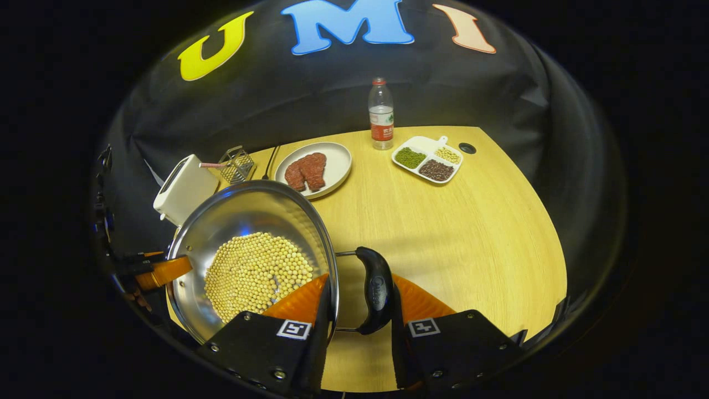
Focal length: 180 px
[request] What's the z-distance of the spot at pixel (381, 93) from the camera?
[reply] 33.8 cm
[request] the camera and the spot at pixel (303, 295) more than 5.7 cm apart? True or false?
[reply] true
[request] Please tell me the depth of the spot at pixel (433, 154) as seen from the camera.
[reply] 40.7 cm
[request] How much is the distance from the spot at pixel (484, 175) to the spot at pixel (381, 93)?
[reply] 33.8 cm
